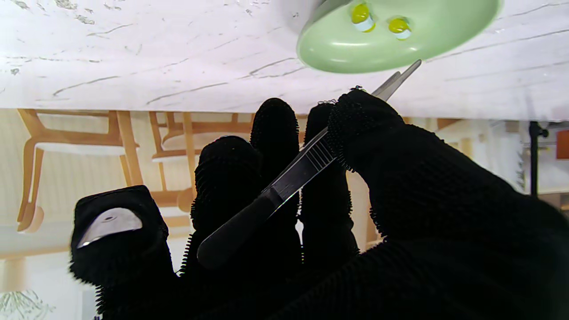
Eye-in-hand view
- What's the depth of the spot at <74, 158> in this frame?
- Depth: 39.3 cm.
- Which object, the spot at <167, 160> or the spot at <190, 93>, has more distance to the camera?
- I'd go with the spot at <167, 160>.
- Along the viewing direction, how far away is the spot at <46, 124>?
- Its depth is about 37.1 cm.
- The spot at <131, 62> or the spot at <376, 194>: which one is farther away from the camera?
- The spot at <131, 62> is more distant.
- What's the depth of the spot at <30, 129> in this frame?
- Somewhere near 36.8 cm.
